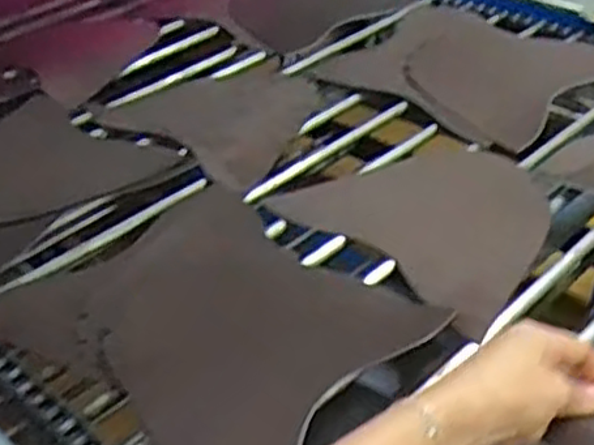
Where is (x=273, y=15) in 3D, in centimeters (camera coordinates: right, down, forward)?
(-3.3, -29.0, 114.9)

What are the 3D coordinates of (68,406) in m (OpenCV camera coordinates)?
(-0.170, 0.137, 0.609)

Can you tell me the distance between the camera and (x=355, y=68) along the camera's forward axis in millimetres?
1019

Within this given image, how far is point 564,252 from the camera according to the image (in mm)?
724

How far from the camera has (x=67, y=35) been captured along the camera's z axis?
1166mm

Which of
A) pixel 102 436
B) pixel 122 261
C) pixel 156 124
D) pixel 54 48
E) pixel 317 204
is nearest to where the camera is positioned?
pixel 102 436

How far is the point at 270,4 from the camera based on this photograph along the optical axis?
1180 mm

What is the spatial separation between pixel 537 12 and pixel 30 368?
821mm

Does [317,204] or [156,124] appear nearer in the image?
[317,204]

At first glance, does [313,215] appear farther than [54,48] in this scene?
No

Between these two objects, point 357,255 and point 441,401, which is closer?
point 441,401

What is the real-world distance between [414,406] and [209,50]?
2.532 feet

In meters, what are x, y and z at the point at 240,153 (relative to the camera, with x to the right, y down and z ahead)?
(-0.060, -0.074, 0.878)

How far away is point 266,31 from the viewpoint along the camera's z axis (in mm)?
1108

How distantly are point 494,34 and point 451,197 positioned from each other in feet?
1.218

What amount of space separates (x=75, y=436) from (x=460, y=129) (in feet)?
1.727

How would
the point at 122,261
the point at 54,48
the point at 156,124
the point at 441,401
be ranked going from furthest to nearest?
the point at 54,48 → the point at 156,124 → the point at 122,261 → the point at 441,401

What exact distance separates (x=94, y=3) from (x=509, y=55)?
62.7cm

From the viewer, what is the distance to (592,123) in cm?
89.5

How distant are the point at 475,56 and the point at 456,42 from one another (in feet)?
0.155

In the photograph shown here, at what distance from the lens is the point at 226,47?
1102 mm

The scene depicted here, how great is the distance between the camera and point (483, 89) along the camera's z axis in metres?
0.960

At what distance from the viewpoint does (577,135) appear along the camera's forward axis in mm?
883
